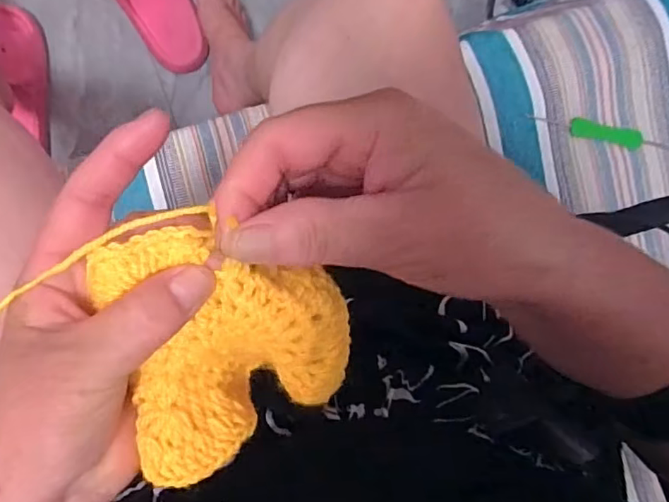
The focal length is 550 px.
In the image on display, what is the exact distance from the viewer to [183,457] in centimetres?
20.7

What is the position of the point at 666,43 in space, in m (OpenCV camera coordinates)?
(0.279, -0.175, 0.490)

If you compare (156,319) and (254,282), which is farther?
(254,282)

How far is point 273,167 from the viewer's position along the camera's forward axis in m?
0.181

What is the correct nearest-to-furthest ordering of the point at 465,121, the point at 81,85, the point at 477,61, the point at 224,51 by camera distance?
the point at 465,121 → the point at 477,61 → the point at 224,51 → the point at 81,85

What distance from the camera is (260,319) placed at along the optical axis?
0.197 metres

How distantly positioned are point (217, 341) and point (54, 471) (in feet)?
0.228

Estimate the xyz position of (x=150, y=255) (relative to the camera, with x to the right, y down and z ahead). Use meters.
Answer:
(-0.065, 0.002, 0.188)

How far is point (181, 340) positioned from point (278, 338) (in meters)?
0.036

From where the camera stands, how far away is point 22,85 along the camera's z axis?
2.564 feet

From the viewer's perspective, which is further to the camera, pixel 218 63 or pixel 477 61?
pixel 218 63

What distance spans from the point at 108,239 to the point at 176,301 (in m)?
0.033

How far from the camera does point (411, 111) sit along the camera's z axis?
18.1 centimetres

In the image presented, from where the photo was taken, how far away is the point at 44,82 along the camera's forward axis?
2.676ft

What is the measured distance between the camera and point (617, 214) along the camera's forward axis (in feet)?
1.650

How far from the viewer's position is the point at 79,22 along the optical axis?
85.3 cm

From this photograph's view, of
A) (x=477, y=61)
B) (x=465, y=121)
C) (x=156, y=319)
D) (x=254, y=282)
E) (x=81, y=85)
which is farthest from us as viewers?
(x=81, y=85)

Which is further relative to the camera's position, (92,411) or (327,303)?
(327,303)

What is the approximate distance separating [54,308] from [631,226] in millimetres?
484

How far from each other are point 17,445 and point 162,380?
0.171ft

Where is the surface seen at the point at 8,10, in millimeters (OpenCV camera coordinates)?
(-504, -372, 802)

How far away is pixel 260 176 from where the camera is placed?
0.181 m

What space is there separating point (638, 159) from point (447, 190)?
40.2 cm
